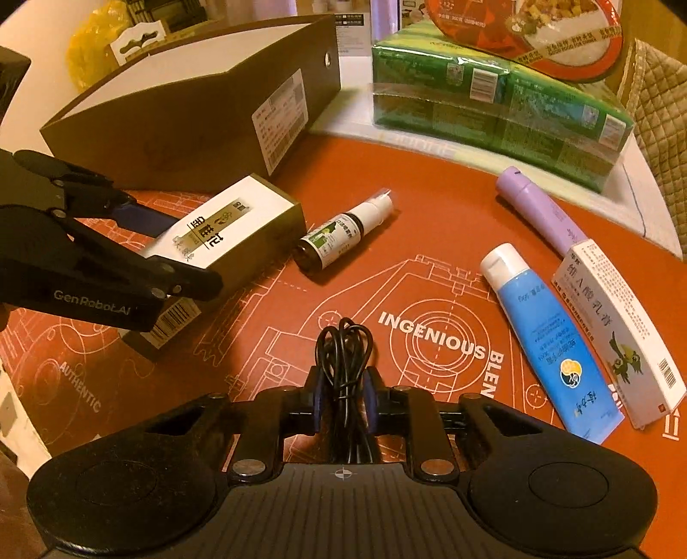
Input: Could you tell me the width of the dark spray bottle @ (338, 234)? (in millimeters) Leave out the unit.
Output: 24
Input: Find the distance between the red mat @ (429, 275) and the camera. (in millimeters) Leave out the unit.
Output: 208
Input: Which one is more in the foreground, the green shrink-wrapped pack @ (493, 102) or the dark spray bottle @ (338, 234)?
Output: dark spray bottle
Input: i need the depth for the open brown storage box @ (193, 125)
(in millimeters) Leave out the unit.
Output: 208
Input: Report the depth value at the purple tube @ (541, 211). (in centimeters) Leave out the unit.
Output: 21.1
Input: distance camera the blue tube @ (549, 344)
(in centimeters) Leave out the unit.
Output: 16.1
